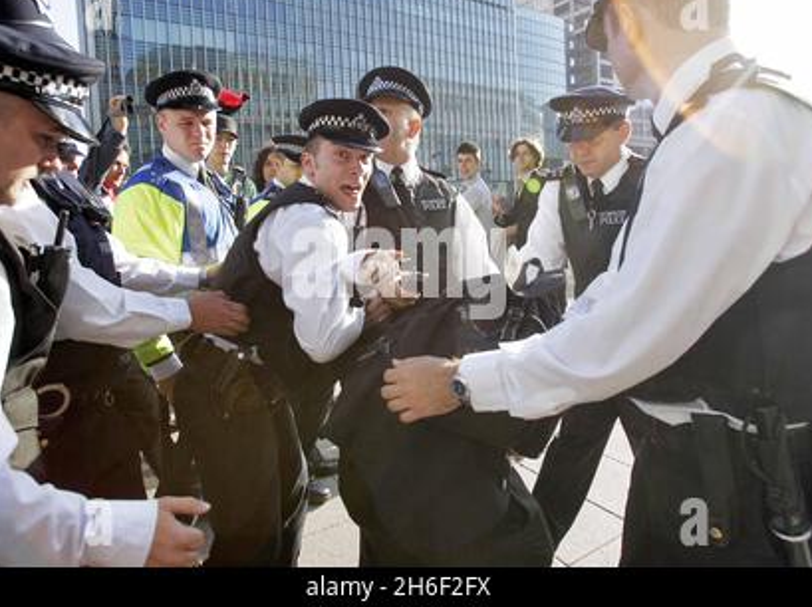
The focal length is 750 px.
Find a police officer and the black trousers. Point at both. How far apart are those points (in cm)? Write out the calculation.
Police officer: pixel (278, 342), depth ≈ 204.9 cm
Black trousers: pixel (243, 463), depth ≈ 204.9 cm
Offset in the image plane ≈ 34.4 cm
Depth offset = 204.9 - 204.9 = 0.0 cm
Distance = √(offset in the image plane² + depth offset²) = √(34.4² + 0.0²) = 34.4 cm
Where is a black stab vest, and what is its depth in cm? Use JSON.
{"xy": [98, 258], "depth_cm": 198.1}
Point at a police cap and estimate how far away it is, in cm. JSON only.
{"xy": [346, 123], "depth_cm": 215.2}
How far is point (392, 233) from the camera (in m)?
2.672
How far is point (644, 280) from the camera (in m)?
1.312
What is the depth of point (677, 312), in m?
1.294
